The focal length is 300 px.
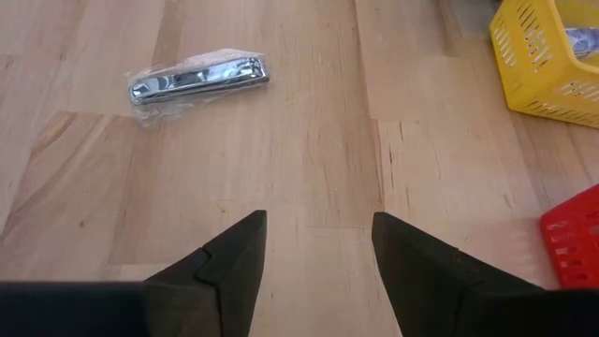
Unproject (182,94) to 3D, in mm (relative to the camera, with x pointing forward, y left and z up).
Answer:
(173, 65, 44)

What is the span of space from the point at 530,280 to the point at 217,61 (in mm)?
224

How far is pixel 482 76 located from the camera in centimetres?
23.5

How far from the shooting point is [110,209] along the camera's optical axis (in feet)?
0.480

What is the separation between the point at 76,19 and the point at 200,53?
78 millimetres

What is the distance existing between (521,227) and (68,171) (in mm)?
258

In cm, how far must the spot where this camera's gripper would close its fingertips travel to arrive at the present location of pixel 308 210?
5.6

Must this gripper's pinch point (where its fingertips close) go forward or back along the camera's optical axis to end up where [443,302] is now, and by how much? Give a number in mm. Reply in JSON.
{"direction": "back", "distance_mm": 45}

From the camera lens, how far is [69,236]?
0.454 feet

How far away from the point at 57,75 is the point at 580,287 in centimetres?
31.0

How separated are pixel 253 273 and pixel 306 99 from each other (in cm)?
13.3

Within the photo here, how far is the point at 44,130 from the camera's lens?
0.509 feet

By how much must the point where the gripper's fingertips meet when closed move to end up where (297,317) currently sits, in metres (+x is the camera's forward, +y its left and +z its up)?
(0.034, 0.010, -0.051)

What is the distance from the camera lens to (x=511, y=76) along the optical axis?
22.1cm

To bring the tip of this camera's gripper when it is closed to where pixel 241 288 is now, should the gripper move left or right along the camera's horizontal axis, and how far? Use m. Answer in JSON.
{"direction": "left", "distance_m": 0.024}

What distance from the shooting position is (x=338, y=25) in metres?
0.226

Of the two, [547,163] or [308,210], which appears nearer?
[308,210]

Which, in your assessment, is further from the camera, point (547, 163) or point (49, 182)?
point (547, 163)

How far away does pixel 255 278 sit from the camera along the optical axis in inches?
3.53

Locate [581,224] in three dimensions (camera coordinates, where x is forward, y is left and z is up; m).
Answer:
(0.161, -0.153, -0.028)

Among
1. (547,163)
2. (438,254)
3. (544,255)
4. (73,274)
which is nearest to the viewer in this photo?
(438,254)

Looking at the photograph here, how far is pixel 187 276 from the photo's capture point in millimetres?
62

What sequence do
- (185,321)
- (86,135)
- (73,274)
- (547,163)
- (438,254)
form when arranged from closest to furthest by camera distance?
(185,321)
(438,254)
(73,274)
(86,135)
(547,163)

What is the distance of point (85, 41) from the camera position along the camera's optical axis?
0.180 meters

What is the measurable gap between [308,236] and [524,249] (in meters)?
0.133

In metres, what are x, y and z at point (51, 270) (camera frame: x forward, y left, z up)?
(0.132, 0.107, -0.043)

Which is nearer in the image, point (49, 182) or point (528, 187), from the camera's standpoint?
point (49, 182)
